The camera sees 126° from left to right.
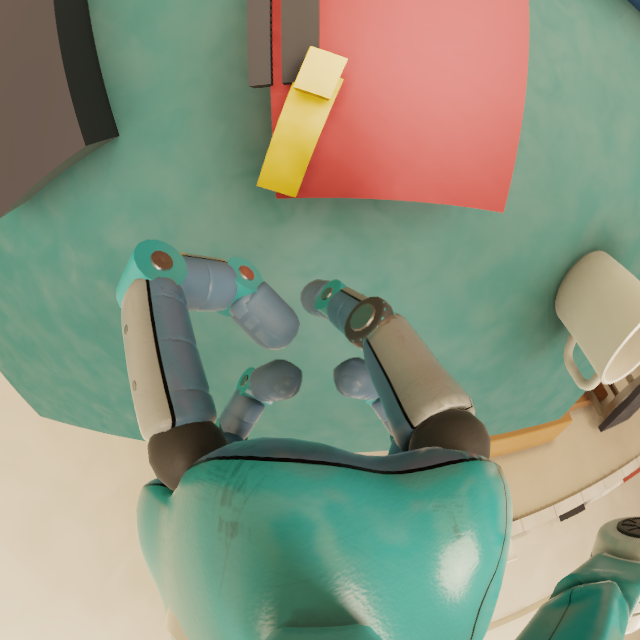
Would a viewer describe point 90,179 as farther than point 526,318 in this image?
No

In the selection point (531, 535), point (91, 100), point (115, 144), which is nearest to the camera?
point (91, 100)

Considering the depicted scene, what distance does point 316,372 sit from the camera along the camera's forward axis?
0.270m

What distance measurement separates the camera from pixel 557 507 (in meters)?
0.767

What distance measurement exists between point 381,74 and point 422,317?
18.4cm

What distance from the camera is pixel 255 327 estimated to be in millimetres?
84

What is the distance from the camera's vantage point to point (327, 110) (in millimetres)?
84

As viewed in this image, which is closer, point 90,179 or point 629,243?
point 90,179

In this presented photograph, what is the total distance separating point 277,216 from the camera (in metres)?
0.172

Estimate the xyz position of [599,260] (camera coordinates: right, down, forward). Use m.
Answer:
(0.245, -0.052, 0.167)

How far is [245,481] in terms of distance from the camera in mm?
29

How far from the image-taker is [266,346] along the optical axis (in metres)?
0.088

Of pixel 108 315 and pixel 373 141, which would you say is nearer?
pixel 373 141

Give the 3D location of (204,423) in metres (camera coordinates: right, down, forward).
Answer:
(-0.021, 0.019, 0.047)

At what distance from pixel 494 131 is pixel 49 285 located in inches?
13.97

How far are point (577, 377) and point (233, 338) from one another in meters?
0.339

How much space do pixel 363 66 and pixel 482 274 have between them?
0.175m

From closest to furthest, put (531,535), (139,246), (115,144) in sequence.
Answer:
(139,246) → (115,144) → (531,535)

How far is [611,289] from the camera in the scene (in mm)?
147

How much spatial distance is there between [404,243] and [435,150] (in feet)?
0.290

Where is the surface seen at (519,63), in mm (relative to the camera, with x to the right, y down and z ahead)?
(85, -109, 67)

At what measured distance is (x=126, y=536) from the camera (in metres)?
0.734

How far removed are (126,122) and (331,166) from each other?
138mm
